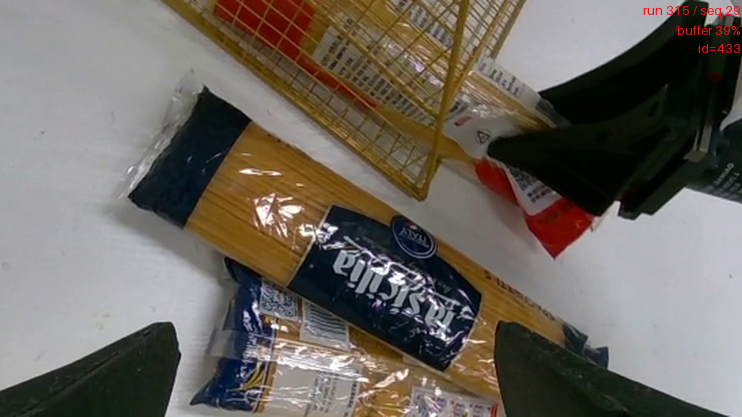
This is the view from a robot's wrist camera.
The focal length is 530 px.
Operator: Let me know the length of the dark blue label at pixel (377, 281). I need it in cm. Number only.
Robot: 10.2
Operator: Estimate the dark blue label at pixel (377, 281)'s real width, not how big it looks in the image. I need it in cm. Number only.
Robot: 6.8
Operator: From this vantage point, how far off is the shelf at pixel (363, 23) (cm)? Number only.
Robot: 29.3
